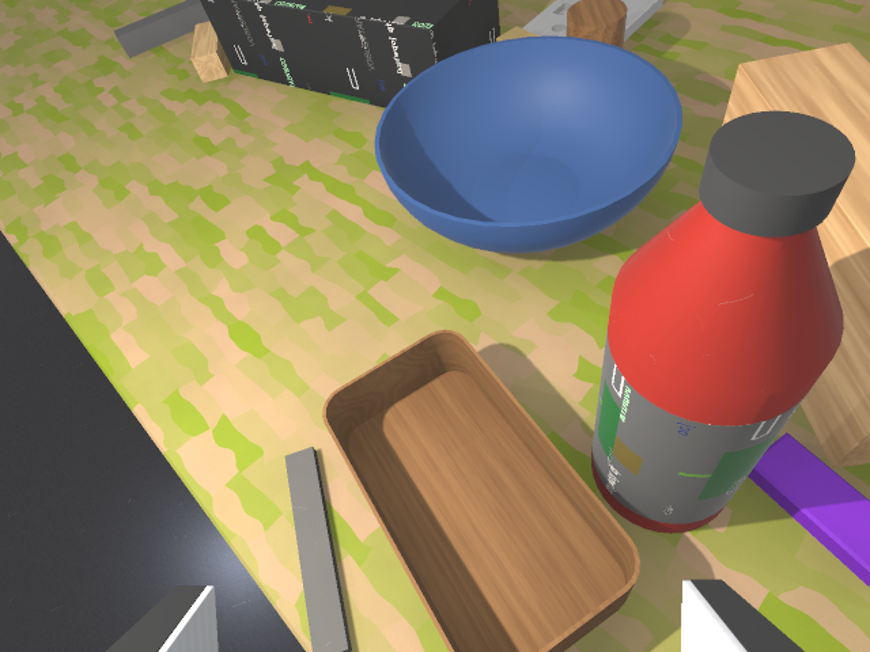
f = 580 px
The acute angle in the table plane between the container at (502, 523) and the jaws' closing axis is 59 degrees.
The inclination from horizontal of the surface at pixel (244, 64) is 90 degrees.
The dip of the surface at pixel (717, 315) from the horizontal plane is 62 degrees.
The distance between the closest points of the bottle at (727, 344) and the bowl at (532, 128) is 8.4 cm.
